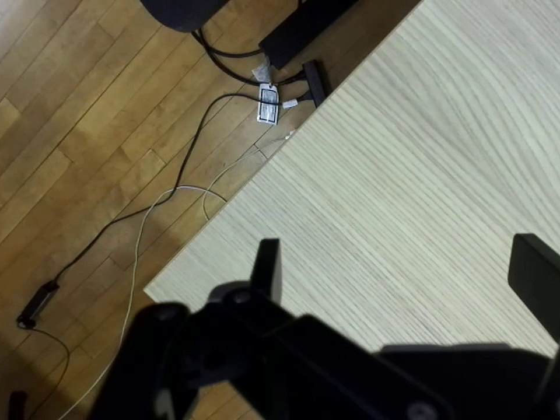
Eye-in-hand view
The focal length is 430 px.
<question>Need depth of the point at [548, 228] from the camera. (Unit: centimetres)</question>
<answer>The point at [548, 228] sits about 30.7 cm away.</answer>
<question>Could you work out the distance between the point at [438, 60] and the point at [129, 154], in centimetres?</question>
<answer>The distance is about 93.5 cm.</answer>
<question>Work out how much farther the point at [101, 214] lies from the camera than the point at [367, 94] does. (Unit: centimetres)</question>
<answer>Looks like 83.6 cm.</answer>
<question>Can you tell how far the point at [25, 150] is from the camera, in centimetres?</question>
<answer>I'd say 114.0 cm.</answer>
